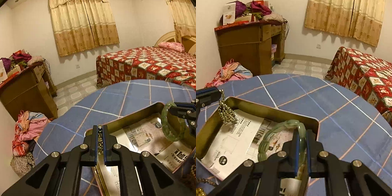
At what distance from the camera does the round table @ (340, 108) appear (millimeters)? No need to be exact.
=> Estimated at 268 millimetres.
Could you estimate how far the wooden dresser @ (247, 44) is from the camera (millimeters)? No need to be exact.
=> The wooden dresser @ (247, 44) sits about 964 millimetres away.
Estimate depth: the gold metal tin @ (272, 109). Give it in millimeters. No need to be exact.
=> Roughly 199 millimetres from the viewpoint.
